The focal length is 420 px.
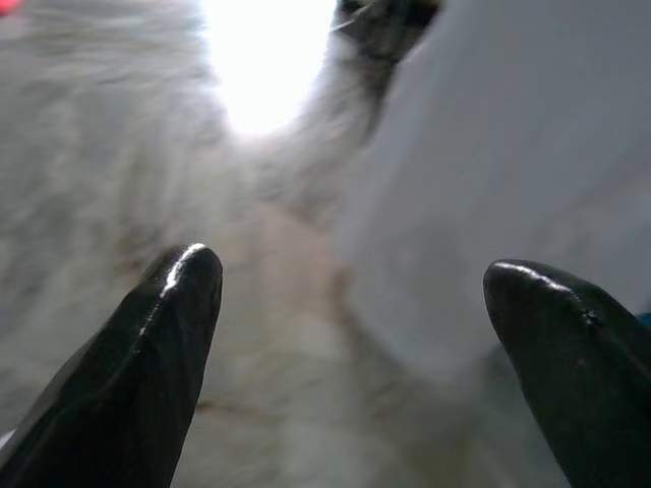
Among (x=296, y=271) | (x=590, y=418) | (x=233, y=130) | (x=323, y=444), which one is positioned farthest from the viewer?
(x=233, y=130)

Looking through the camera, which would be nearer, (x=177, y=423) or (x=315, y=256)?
(x=177, y=423)

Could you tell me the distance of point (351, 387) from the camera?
32.28 inches

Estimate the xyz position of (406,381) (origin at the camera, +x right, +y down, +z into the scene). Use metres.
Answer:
(0.158, 0.284, 0.851)

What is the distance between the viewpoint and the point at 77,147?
103.2 centimetres

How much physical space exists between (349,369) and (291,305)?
179 millimetres

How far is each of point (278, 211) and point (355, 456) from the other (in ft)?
1.914

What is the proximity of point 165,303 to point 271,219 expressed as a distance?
966 millimetres

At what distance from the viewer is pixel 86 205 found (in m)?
0.922

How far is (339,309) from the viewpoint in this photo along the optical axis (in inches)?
35.71

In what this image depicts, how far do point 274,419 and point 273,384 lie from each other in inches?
2.43

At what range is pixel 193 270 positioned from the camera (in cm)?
8.5

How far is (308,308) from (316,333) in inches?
2.34

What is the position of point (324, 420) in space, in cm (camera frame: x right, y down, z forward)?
(-0.9, 33.4, 78.2)

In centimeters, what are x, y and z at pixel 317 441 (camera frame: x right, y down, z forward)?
(-2.2, 36.6, 76.3)

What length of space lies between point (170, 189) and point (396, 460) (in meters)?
0.784

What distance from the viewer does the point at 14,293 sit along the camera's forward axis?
0.792 meters

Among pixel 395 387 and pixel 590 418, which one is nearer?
pixel 590 418

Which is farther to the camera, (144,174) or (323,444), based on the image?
(144,174)

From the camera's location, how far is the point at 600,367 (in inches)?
2.53

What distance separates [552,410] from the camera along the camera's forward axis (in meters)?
0.075

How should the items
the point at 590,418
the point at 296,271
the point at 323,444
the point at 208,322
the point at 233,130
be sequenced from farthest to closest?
the point at 233,130, the point at 296,271, the point at 323,444, the point at 208,322, the point at 590,418

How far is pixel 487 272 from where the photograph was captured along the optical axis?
0.343 feet
